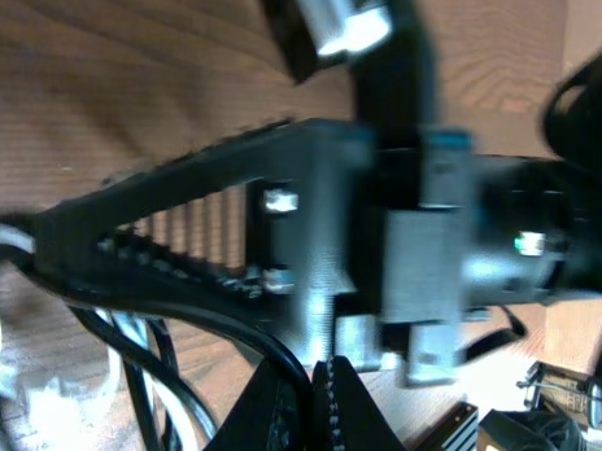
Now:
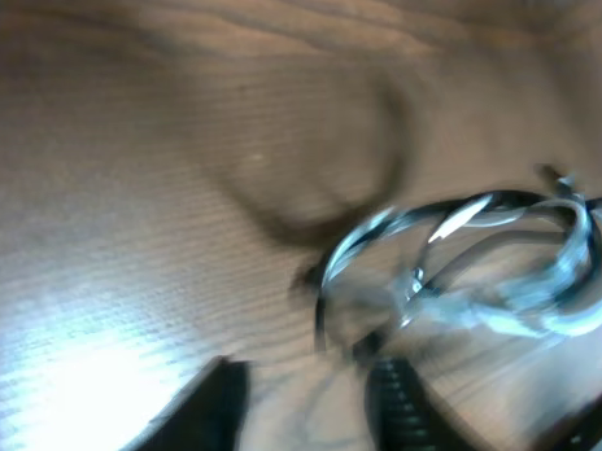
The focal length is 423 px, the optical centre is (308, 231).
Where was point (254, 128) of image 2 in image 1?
[66, 137]
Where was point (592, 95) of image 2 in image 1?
hidden
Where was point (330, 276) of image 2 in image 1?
hidden
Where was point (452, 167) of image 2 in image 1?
hidden
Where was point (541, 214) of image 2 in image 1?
hidden
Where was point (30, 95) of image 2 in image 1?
out of view
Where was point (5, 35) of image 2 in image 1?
out of view
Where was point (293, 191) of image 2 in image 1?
hidden
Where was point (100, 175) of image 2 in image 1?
out of view
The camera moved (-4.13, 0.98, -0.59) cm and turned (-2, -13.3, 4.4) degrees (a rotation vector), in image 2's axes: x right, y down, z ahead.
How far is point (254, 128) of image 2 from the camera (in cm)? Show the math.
In image 1: (66, 137)
Lens distortion: small
Corrected for the turn = (66, 137) rotated by (2, 13.3, -4.4) degrees = (175, 145)
Parallax in x = 175 - 254 = -79 px
Pixels from centre = 175 - 308 = -133 px
Depth = (focal length × move right - pixels from centre × move ahead) / parallax = (423 × (-4.13) - (-133) × (-0.59)) / (-79) = (-1746.99 - 78.47) / (-79) = -1825.46 / (-79) = 23.1 cm
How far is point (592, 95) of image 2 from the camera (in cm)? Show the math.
In image 1: hidden, so can't triangulate
Depth by eye ≈ 41.5 cm
